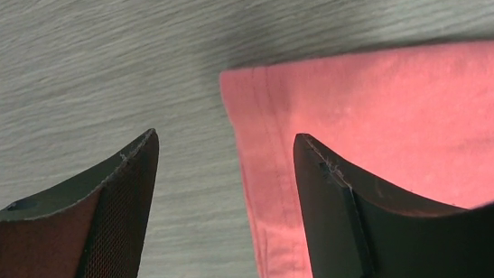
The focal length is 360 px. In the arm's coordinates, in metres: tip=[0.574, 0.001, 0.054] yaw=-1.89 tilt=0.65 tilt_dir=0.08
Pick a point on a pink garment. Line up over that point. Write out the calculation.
Pink garment: at (429, 117)
Where the gripper would land: (247, 114)
Gap right in the picture ≈ 0.082 m
Gap up in the picture ≈ 0.007 m
Picture right, in the arm's axes = (cos(yaw), sin(yaw)) = (cos(-1.89), sin(-1.89)) = (-0.314, -0.949)
Picture up, in the arm's axes = (-sin(yaw), cos(yaw)) = (0.949, -0.314)
Move = gap right × picture right + gap up × picture up = 0.082 × (-0.314, -0.949) + 0.007 × (0.949, -0.314) = (-0.019, -0.080) m
New position = tip + move = (0.574, 0.001) + (-0.019, -0.080) = (0.555, -0.079) m
Length of the move = √((-0.019)² + (-0.080)²) = 0.082 m
Already lined up (within 0.02 m)? 0.082 ≥ 0.02, so no
